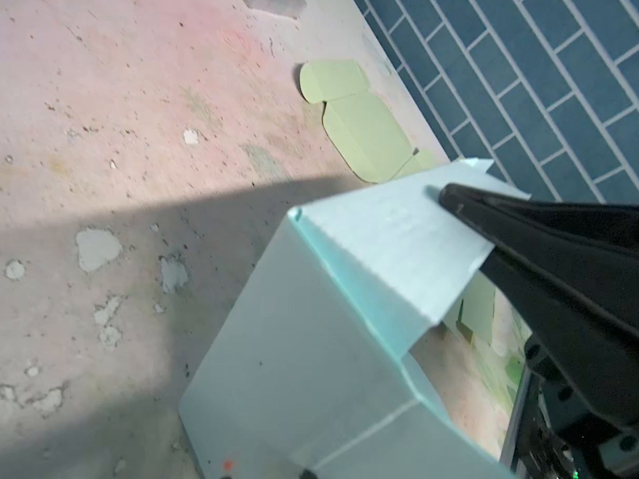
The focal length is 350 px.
Question: How much further away from here is the point at column 407, row 25 than the point at column 189, row 62? In centimeters, please.
Answer: 48.6 cm

Question: What's the depth to the point at column 300, row 209? In centimeters, please.
Answer: 8.7 cm

Question: Determine whether the point at column 630, row 346 or the point at column 425, row 151 is closer to the camera.
Answer: The point at column 630, row 346

Question: Say which is nearer to the lens: the point at column 73, row 478 or the point at column 428, row 56.
Answer: The point at column 73, row 478

